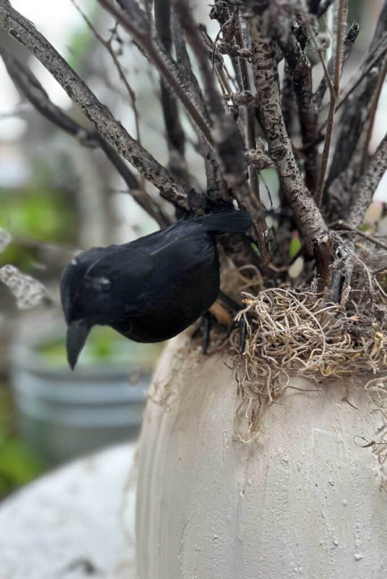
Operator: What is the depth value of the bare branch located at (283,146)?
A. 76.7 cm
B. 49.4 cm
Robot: B. 49.4 cm
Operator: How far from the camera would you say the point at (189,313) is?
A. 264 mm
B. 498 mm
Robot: B. 498 mm
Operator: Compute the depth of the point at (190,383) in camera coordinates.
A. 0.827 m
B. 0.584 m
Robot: B. 0.584 m
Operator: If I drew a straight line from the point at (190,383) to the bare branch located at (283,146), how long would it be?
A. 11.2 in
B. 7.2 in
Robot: B. 7.2 in
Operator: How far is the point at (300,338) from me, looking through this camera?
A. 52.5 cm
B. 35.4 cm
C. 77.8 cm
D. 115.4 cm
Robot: A. 52.5 cm
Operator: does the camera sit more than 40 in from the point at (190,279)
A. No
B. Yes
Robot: A. No
